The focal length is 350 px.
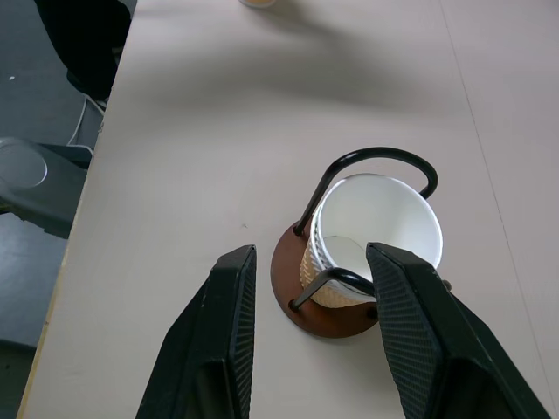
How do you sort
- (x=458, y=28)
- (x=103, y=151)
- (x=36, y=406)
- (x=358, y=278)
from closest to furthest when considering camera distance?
(x=358, y=278)
(x=36, y=406)
(x=103, y=151)
(x=458, y=28)

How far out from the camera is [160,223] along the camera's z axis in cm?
29.3

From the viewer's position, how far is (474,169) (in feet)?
1.18

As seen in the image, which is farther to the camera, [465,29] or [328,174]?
[465,29]

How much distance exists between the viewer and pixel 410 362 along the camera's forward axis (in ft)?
0.24

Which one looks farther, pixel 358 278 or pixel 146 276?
pixel 146 276

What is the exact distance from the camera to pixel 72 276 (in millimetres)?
266

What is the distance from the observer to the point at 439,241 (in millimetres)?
190

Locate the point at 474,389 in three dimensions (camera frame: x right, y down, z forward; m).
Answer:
(0.035, 0.032, 0.060)

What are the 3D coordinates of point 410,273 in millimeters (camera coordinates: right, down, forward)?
(30, 14, 76)

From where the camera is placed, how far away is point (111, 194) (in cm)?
29.7

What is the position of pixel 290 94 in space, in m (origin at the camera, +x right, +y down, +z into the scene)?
(0.016, -0.122, 0.366)

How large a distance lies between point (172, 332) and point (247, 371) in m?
0.02

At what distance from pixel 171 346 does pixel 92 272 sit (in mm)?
241

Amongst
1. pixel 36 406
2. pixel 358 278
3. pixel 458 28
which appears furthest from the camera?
pixel 458 28

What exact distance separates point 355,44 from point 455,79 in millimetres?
127

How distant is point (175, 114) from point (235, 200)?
0.11 metres

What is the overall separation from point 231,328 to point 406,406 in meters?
0.04

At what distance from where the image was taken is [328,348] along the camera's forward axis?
270 mm

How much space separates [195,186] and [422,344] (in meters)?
0.27

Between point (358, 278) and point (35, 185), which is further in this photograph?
point (35, 185)

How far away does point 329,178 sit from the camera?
0.718 ft

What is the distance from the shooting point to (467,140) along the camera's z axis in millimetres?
373
